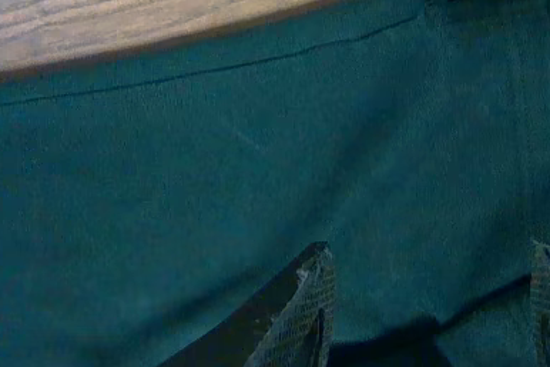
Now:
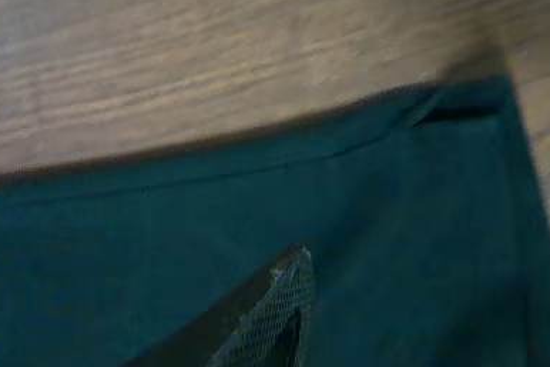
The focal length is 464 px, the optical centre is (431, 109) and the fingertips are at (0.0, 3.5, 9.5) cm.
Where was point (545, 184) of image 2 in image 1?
out of view
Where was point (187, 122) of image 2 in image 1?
[198, 8]
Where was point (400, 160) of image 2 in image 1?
[434, 40]
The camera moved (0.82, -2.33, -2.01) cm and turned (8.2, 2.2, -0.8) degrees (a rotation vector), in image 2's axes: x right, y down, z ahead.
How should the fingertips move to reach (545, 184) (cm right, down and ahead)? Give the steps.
Match in image 1: out of view, so can't triangulate
Depth ≈ 21.4 cm
Right of the camera = (x - centre x) * depth / focal length = (545 - 431) * 21.4 / 464 = 5.3 cm
Down from the camera = (y - centre y) * depth / focal length = (184 - 109) * 21.4 / 464 = 3.5 cm
Offset = (right, down, depth) - fingertips = (5.3, 3.5, 21.4) - (0.0, 3.5, 9.5) = (5.3, 0.0, 11.9) cm
Would closing now pinch that exact spot? no
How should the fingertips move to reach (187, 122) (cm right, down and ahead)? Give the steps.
Match in image 1: (198, 8)
Lens distortion: small
Without the rotation = (198, 8) rotated by (-8.2, -2.2, 0.8) degrees = (181, 71)
Parallax in y = 71 - 122 = -51 px
Pixels from centre = 71 - 109 = -38 px
Depth = (focal length * move down - pixels from centre * move ahead) / parallax = (464 * (-2.33) - (-38) * (-2.01)) / (-51) = (-1081.12 - 76.38) / (-51) = -1157.5 / (-51) = 22.7 cm
Right of the camera ≈ -12.1 cm
Down from the camera ≈ 0.6 cm
Offset = (right, down, depth) - fingertips = (-12.1, 0.6, 22.7) - (0.0, 3.5, 9.5) = (-12.1, -2.9, 13.2) cm
Would closing now pinch that exact spot? no
